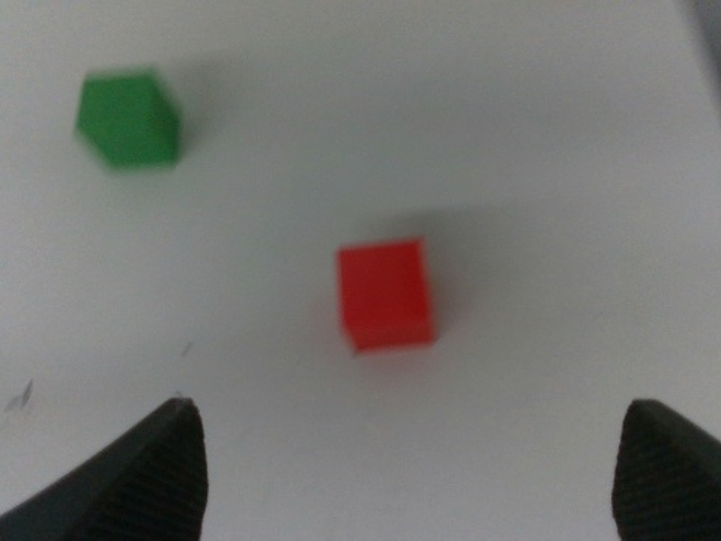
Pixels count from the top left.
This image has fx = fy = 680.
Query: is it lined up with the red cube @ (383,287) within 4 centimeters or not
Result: nope
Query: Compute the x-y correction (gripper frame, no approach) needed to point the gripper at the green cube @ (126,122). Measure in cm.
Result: 17.0 centimeters to the left / 0.6 centimeters up
